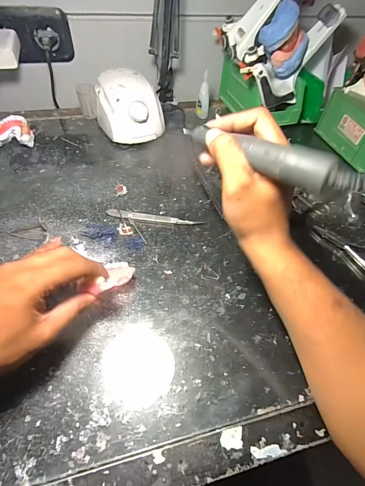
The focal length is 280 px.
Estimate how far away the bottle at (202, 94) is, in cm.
56.0
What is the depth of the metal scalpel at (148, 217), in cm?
40.3
